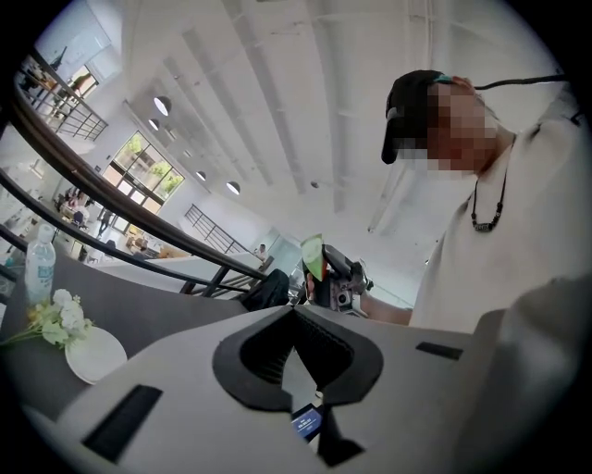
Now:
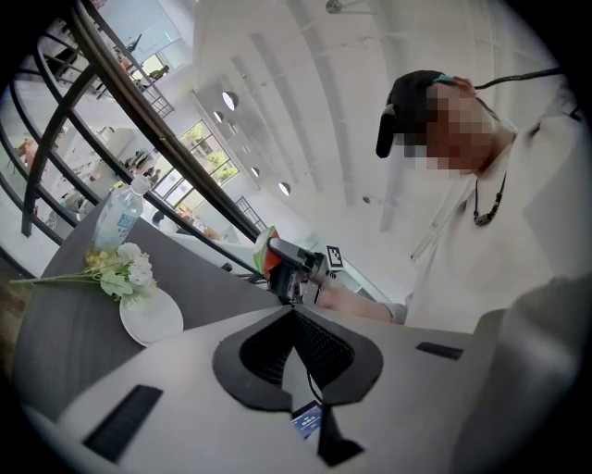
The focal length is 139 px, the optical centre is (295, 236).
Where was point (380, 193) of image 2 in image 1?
[327, 176]
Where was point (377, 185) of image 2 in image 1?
[323, 168]
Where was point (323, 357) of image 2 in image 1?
on the gripper
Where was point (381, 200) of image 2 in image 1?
[329, 182]
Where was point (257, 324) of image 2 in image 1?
on the gripper
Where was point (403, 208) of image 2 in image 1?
[352, 187]
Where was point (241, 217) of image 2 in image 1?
[172, 230]
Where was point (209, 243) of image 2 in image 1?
[148, 266]
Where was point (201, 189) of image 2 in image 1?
[121, 211]
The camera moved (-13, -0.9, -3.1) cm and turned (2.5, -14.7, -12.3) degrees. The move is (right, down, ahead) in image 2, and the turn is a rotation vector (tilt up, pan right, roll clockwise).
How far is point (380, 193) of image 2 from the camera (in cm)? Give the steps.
Match in image 1: (327, 176)
Lens distortion: too large to triangulate
Depth by eye ≈ 244.6 cm
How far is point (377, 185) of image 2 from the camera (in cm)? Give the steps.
Match in image 1: (323, 168)
Lens distortion: too large to triangulate
Depth by eye ≈ 238.0 cm
